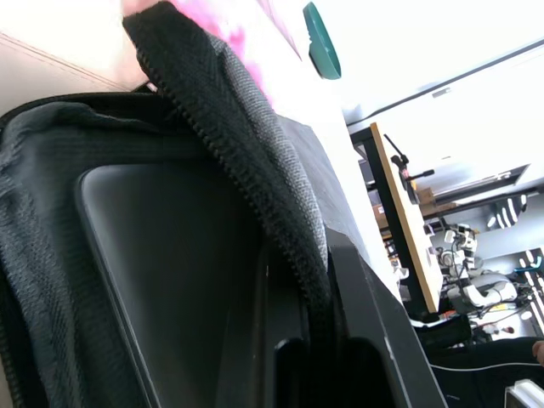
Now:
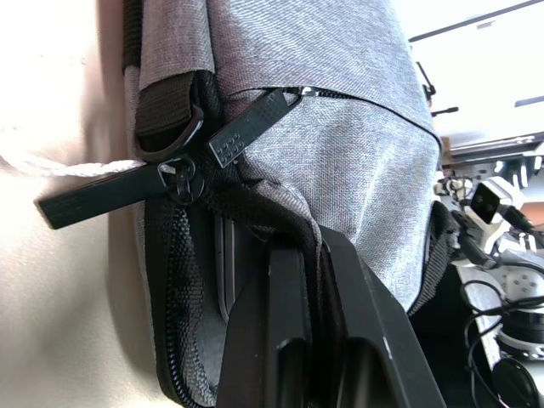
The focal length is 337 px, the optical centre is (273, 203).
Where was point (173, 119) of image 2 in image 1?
moved
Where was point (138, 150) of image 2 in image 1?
out of view
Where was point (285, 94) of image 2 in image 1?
out of view
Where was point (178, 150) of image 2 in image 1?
moved
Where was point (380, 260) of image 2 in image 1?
out of view
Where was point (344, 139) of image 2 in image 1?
out of view
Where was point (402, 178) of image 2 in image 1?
out of view
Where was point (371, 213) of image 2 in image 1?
out of view
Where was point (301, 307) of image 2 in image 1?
on the gripper
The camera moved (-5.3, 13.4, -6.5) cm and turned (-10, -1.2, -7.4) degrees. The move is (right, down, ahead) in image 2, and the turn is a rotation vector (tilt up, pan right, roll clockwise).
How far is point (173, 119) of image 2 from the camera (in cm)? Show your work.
Same point in image 1: it moved, so can't triangulate
Depth ≈ 8.5 cm
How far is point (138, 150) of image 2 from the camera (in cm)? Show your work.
Same point in image 1: out of view, so can't triangulate
Depth ≈ 8.5 cm
